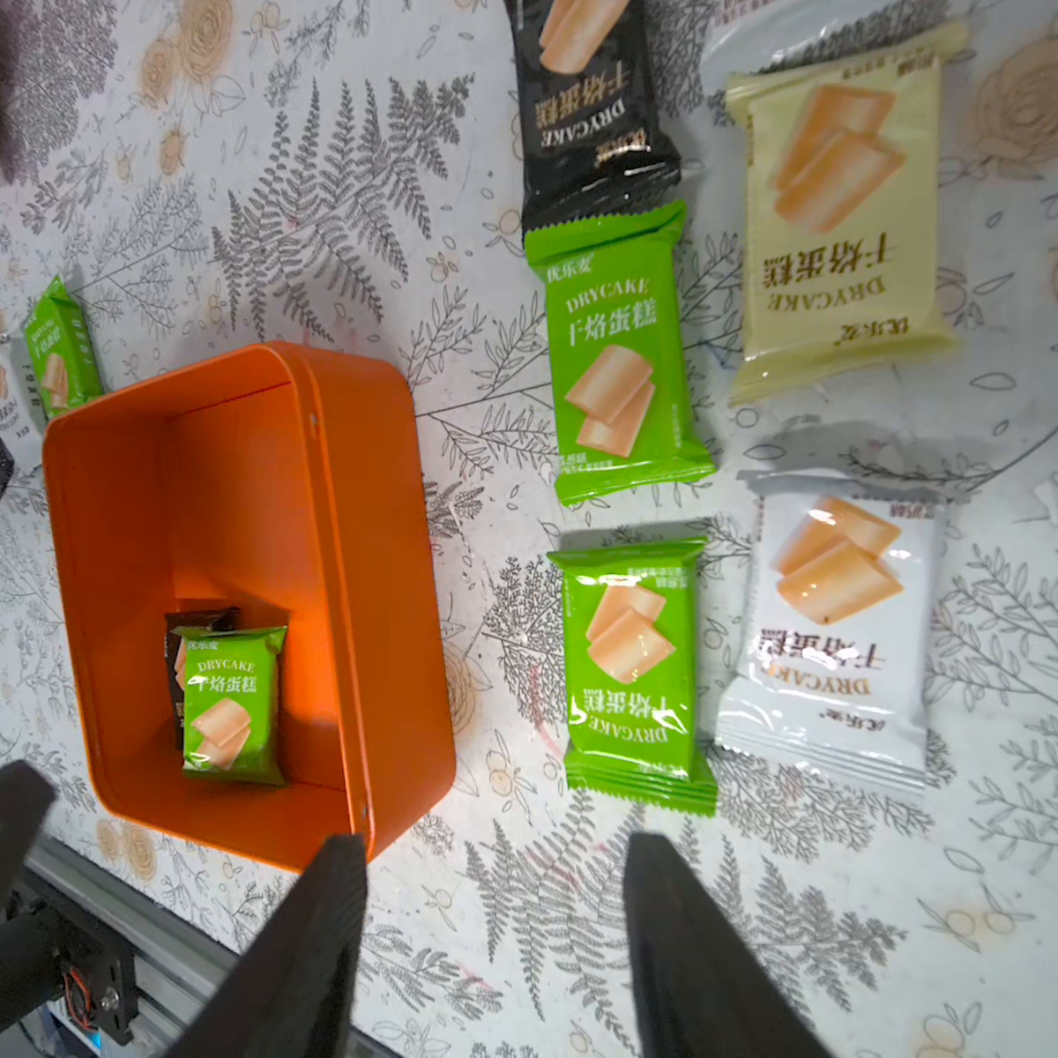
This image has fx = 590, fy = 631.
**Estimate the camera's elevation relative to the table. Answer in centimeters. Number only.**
19.8

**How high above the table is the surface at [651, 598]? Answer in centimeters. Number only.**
1.5

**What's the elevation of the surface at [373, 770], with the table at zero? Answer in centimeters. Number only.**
4.8

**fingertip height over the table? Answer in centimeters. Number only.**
12.2

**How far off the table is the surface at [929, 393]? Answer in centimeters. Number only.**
0.0

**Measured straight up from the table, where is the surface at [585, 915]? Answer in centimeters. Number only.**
0.0

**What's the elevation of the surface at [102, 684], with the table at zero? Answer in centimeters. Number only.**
4.9

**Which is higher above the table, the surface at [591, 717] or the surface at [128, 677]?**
surface at [128, 677]

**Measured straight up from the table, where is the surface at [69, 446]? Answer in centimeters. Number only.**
4.9

